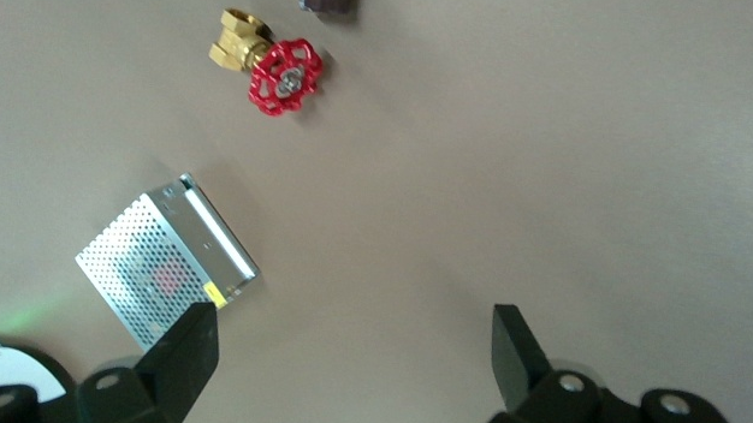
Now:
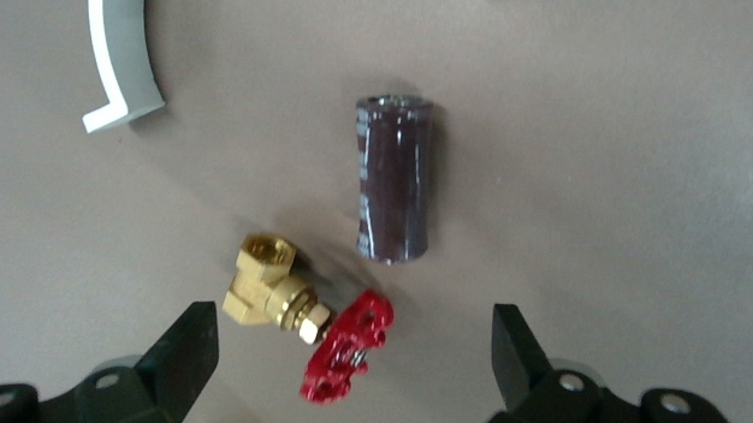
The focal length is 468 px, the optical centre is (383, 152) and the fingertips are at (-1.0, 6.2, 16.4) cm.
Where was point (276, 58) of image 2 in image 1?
out of view
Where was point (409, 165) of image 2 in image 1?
out of view
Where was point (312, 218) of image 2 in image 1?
[276, 0]
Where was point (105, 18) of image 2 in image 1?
out of view
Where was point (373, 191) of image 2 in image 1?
out of view
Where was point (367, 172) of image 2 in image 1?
out of view
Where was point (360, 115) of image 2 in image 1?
out of view
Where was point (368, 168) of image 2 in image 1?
out of view
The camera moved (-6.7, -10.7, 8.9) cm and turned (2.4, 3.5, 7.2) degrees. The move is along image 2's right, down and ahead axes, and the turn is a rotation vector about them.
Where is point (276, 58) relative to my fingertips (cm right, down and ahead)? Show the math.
Match in image 1: out of view, so can't triangulate
Depth by eye ≈ 20.1 cm
Right of the camera = (x − centre x) × depth ÷ focal length = (276 − 383) × 20.1 ÷ 468 = -4.6 cm
Down from the camera = (y − centre y) × depth ÷ focal length = (58 − 152) × 20.1 ÷ 468 = -4.0 cm
Offset = (right, down, depth) − fingertips = (-4.6, -4.0, 20.1) − (-1.0, 6.2, 16.4) = (-3.6, -10.2, 3.7) cm
Is that point where the fingertips would close? no
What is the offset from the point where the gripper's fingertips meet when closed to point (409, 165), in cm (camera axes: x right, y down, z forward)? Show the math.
Match in image 1: out of view, so can't triangulate
Depth by eye ≈ 17.3 cm
Right of the camera = (x − centre x) × depth ÷ focal length = (409 − 383) × 17.3 ÷ 468 = 1.0 cm
Down from the camera = (y − centre y) × depth ÷ focal length = (165 − 152) × 17.3 ÷ 468 = 0.5 cm
Offset = (right, down, depth) − fingertips = (1.0, 0.5, 17.3) − (-1.0, 6.2, 16.4) = (2.0, -5.7, 0.9) cm
Is that point where the fingertips would close? no
